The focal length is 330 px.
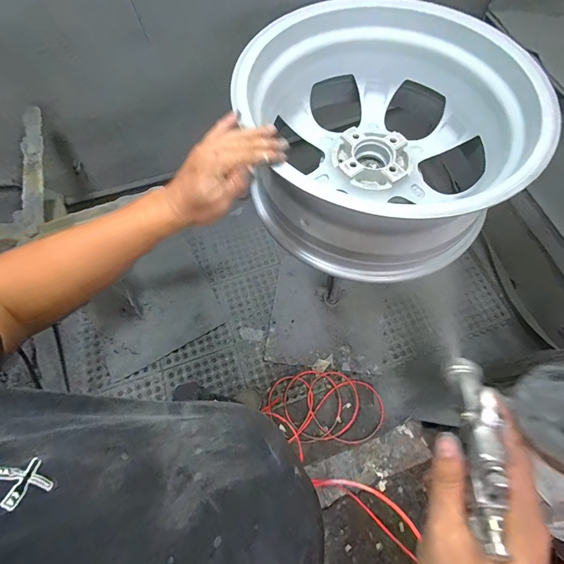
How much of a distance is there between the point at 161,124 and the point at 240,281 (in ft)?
2.36

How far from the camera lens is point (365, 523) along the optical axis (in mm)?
1185

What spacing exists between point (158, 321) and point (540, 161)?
1.41m

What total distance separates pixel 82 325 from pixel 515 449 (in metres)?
1.57

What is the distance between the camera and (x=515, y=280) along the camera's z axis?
1417 millimetres

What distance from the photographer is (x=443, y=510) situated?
227 millimetres

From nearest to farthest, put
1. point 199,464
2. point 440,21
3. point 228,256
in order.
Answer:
point 199,464
point 440,21
point 228,256

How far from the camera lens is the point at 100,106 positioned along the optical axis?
40.89 inches

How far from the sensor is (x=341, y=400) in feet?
4.32

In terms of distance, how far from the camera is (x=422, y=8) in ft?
1.67

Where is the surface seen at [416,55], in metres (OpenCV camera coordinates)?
(0.253, -0.428, 0.569)

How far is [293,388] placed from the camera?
134.5 cm

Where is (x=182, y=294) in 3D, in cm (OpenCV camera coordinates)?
(-44.1, 5.1, 150.5)

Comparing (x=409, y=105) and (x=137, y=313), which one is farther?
(x=137, y=313)

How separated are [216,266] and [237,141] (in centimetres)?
122.5

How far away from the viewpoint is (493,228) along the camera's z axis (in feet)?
4.61

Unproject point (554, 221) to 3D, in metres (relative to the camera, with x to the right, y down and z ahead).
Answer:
(1.070, -0.237, 1.191)

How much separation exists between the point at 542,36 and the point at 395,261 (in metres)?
1.25

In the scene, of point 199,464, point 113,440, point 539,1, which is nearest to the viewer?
point 113,440

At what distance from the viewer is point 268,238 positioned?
1610 millimetres

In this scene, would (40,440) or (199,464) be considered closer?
(40,440)

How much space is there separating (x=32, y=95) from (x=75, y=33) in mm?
238

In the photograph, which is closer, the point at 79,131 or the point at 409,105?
the point at 409,105
